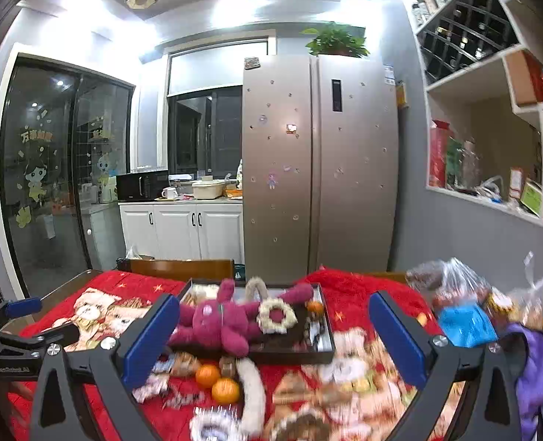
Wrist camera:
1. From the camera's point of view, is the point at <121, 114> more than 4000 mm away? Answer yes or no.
No.
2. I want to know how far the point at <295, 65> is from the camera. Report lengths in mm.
1077 mm.
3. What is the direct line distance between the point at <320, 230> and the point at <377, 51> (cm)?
149.1 cm.
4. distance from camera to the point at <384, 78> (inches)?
40.1 in.
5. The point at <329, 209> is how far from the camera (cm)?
125.0 cm.
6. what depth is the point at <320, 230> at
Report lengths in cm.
128.5 cm.
